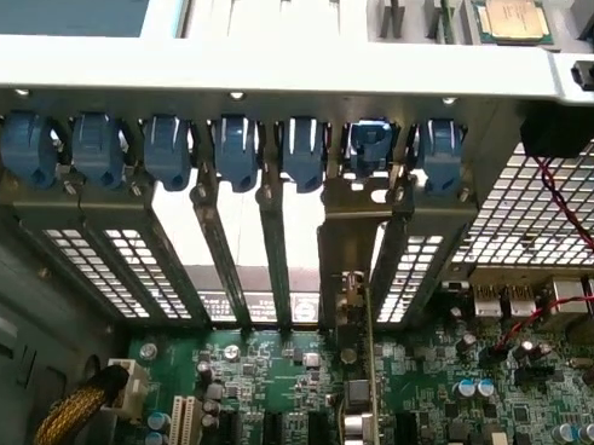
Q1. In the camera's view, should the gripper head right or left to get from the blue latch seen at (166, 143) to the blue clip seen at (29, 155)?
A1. Left

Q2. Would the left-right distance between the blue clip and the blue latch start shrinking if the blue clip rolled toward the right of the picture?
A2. Yes

